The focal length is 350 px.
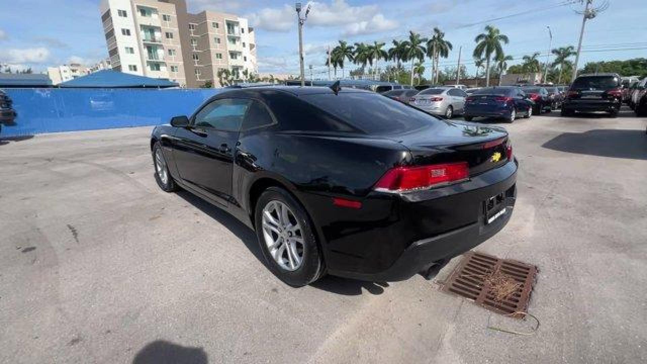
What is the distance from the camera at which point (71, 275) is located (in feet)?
9.69

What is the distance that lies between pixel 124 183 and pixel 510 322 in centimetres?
587

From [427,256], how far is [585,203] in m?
3.53

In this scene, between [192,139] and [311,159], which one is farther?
[192,139]

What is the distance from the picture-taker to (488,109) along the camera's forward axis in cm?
1286

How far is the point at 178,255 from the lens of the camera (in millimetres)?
3281

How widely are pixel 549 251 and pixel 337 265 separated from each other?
2.15 m

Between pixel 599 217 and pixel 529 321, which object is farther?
pixel 599 217

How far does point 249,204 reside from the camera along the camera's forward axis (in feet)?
9.98

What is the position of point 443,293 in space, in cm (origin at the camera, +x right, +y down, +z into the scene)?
(90, 83, 262)

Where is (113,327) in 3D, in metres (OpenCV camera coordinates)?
(-1.39, 0.96, 2.31)

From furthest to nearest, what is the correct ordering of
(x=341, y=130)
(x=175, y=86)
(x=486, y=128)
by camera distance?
(x=175, y=86) > (x=486, y=128) > (x=341, y=130)

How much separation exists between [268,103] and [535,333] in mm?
2568

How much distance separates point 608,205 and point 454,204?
347cm

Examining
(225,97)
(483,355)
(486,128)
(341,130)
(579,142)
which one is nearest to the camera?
(483,355)

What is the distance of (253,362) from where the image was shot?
2.01 m

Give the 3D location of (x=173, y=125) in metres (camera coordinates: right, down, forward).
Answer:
(-1.80, -0.68, 4.21)

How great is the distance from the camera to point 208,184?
3725mm

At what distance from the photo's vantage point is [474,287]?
2693 millimetres

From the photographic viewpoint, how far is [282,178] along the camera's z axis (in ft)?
8.28

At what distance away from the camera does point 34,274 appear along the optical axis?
2.99 metres

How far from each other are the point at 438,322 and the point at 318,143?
143 cm

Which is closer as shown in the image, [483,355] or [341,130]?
[483,355]
